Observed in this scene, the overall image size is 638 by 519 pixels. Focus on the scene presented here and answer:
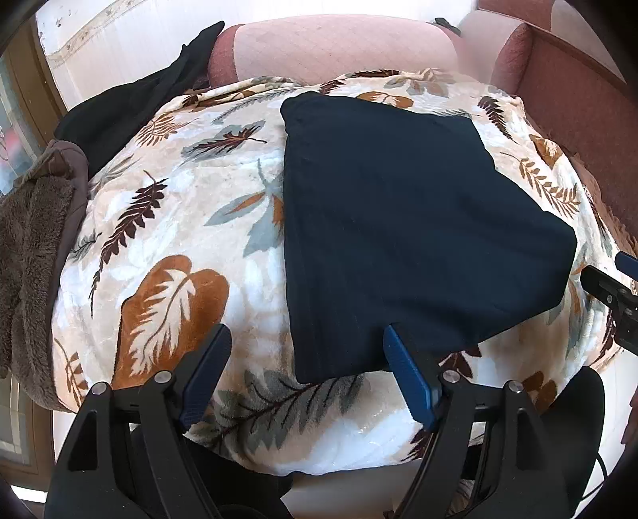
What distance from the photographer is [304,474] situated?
128mm

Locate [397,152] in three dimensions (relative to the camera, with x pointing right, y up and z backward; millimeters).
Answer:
(85, 109, -215)

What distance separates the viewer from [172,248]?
0.221 meters

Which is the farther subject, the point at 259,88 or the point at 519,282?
the point at 259,88

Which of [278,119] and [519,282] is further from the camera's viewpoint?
[278,119]

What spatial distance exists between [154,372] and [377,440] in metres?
0.173

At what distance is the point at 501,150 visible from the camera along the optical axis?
304 millimetres

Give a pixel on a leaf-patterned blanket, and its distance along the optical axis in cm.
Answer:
[172, 224], 24.2 cm

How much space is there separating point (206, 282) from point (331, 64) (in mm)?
614

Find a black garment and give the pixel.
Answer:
(132, 100)

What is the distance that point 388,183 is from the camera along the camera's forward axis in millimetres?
195

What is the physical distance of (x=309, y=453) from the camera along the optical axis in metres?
0.130

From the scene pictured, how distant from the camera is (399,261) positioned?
0.157 meters

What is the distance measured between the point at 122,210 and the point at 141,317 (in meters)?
0.176

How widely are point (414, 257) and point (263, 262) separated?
0.400 feet

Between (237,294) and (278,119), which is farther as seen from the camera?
(278,119)

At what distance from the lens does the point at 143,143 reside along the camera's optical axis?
1.286 ft

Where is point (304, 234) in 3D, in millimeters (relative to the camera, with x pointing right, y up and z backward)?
(-5, 22, -185)

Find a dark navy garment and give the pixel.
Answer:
(399, 232)

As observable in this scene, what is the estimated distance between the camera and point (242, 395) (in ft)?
0.487
